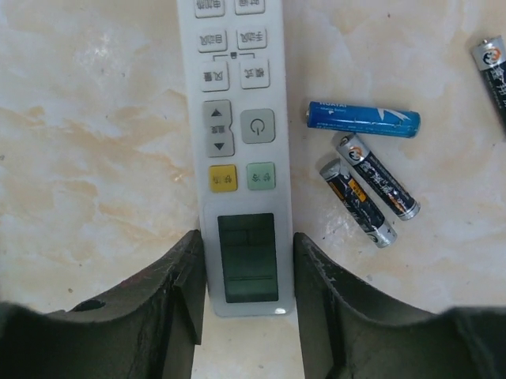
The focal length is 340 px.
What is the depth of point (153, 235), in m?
0.153
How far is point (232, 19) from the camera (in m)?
0.115
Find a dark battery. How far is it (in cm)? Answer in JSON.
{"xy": [489, 53], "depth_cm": 12.7}
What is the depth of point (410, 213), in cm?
13.9
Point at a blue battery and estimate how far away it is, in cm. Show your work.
Pixel: (341, 118)
Edges: (307, 114), (419, 125)
Size in the image = sqrt((419 - 307)^2 + (125 - 114)^2) = 113 px
Real size: about 4.3 cm
Depth = focal length * real size / size in the image = 340 * 4.3 / 113 = 12.9 cm
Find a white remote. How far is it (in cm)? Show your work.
Pixel: (232, 29)
Edges: (194, 159), (288, 153)
Size in the image = sqrt((288 - 194)^2 + (159 - 153)^2) = 94 px
Real size: about 3.4 cm
Depth = focal length * real size / size in the image = 340 * 3.4 / 94 = 12.3 cm
